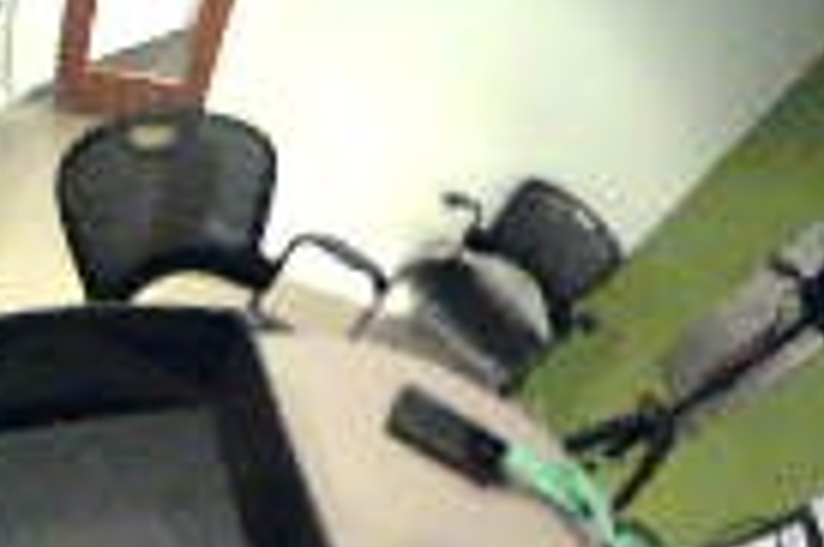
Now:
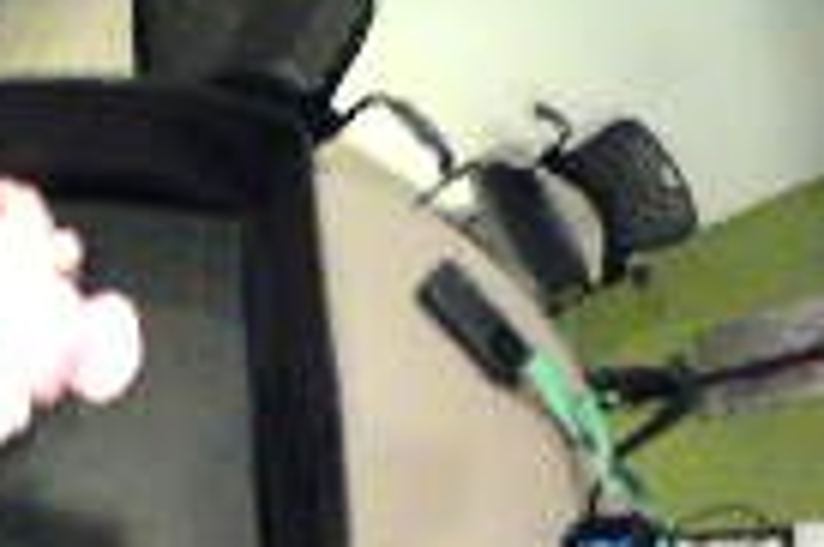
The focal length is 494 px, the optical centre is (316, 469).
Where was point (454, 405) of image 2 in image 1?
[449, 522]
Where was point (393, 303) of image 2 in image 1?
[366, 442]
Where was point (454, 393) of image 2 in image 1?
[446, 511]
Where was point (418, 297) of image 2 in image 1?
[387, 429]
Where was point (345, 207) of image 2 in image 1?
[296, 362]
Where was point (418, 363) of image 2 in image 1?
[403, 493]
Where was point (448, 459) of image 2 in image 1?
out of view
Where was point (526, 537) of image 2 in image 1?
out of view
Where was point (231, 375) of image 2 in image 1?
out of view
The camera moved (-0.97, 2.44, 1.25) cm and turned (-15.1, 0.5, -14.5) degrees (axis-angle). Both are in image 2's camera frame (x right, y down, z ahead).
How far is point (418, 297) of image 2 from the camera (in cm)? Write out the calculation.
In image 1: (387, 429)
Lens distortion: too large to triangulate
Estimated depth ≈ 50.6 cm
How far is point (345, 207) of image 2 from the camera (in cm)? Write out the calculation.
In image 1: (296, 362)
Lens distortion: too large to triangulate
Estimated depth ≈ 49.2 cm
